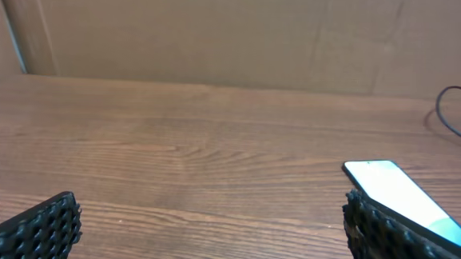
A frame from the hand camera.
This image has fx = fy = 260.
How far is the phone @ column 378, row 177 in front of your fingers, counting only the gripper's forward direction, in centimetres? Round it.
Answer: About 20 centimetres along the axis.
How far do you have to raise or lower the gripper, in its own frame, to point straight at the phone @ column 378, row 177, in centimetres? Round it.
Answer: Go 15 centimetres down.
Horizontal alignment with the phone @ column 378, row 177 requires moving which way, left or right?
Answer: Easy: right.
